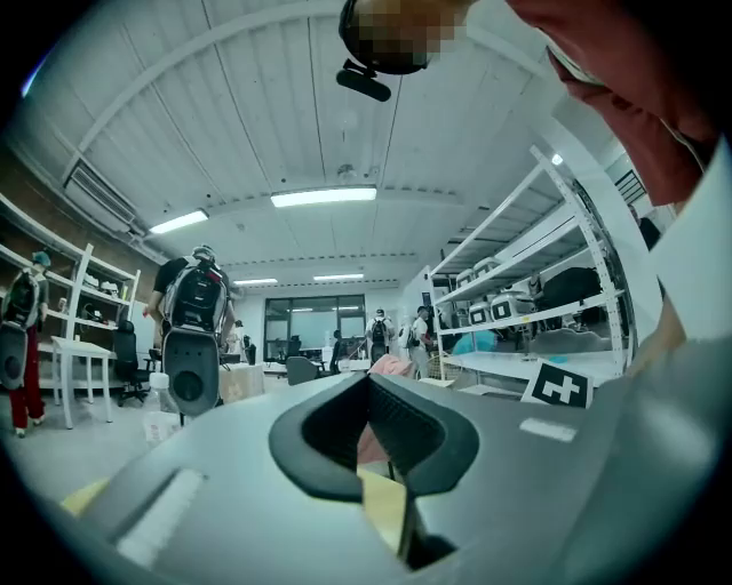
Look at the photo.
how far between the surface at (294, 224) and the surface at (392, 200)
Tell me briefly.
The distance of the surface at (294, 224) from the surface at (392, 200) is about 1.59 metres.
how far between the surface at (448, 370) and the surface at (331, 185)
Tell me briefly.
The distance of the surface at (448, 370) from the surface at (331, 185) is about 2.95 metres.
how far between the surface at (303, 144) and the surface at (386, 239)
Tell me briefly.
The distance of the surface at (303, 144) from the surface at (386, 239) is about 2.24 metres.
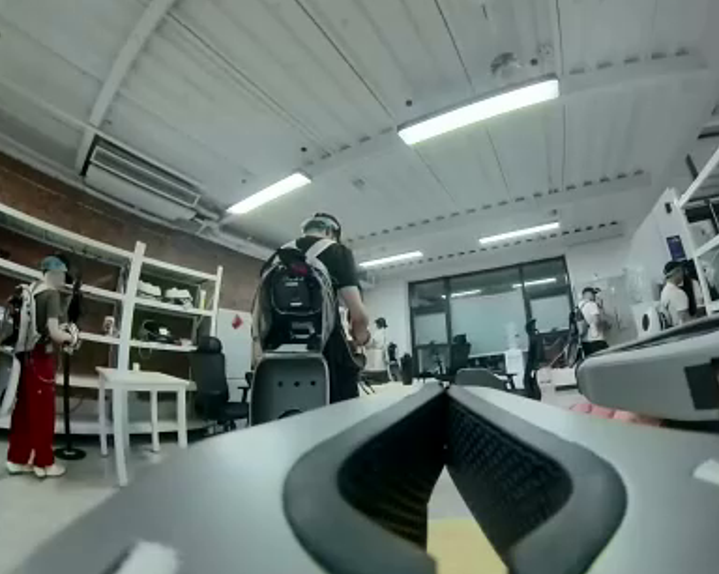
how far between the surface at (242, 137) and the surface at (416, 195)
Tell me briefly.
The distance of the surface at (242, 137) from the surface at (416, 195) is about 1.92 metres.
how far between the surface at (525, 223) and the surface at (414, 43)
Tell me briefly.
The distance of the surface at (525, 223) from the surface at (414, 43) is about 2.79 metres.
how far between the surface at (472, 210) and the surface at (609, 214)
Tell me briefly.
The distance of the surface at (472, 210) from the surface at (609, 214) is about 1.94 metres.
